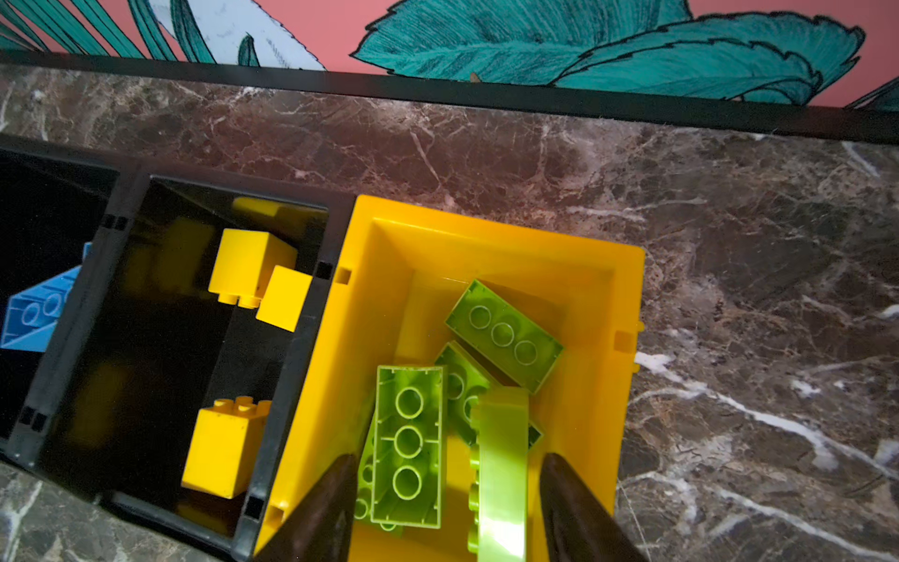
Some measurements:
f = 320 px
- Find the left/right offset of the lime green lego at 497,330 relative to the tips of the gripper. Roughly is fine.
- Looks like 3 cm right.
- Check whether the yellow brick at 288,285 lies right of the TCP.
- no
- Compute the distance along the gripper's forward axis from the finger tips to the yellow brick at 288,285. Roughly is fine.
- The yellow brick at 288,285: 11 cm.
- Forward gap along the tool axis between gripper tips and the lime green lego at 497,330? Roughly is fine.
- Approx. 9 cm.
